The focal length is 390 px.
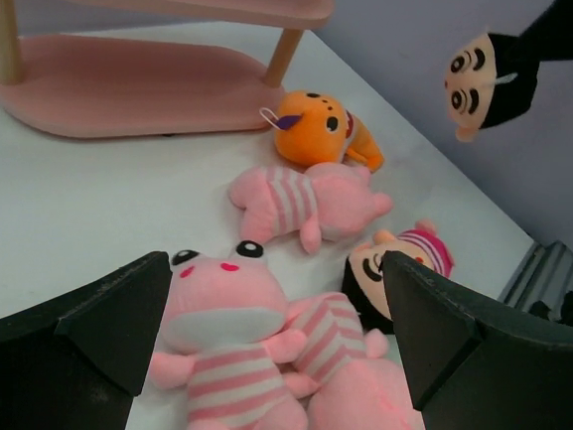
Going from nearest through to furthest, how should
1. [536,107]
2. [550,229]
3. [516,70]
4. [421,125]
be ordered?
[516,70], [536,107], [550,229], [421,125]

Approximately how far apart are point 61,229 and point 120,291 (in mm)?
342

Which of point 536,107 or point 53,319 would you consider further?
point 536,107

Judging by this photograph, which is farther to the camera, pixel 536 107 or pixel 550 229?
pixel 550 229

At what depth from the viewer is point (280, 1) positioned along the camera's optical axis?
451mm

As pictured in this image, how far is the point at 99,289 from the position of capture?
0.335ft

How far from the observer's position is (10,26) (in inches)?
15.57

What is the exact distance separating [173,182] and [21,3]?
0.315 metres

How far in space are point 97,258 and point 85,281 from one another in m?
0.026

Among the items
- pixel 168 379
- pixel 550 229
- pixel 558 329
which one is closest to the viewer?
pixel 558 329

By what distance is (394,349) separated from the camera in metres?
0.460

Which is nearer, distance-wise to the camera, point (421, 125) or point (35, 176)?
point (35, 176)

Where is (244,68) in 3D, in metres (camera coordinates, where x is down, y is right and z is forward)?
(-0.241, -0.068, 0.635)

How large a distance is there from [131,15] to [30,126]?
283mm

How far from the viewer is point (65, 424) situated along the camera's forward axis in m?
0.081

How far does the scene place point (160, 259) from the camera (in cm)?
13.9

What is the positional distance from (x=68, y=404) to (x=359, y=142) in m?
0.580

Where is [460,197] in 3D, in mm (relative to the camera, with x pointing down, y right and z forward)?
(-33, 321, 711)

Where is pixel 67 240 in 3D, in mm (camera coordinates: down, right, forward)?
(26, -221, 390)

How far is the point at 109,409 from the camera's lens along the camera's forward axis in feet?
0.328

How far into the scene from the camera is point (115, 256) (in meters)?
0.399

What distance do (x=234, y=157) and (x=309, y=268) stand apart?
0.190 m

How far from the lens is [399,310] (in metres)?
0.126
